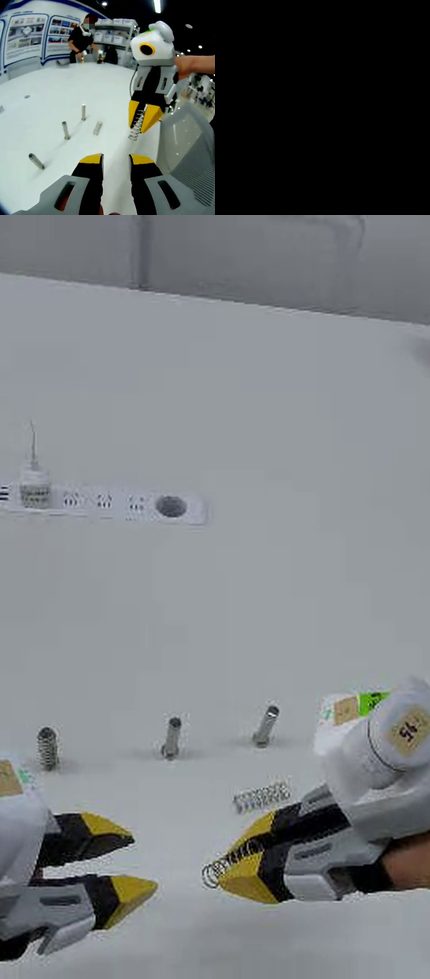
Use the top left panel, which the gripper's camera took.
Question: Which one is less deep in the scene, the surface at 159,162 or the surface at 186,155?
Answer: the surface at 186,155

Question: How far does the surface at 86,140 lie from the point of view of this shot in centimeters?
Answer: 24.6cm

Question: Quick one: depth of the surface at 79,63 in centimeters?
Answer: 123.8cm

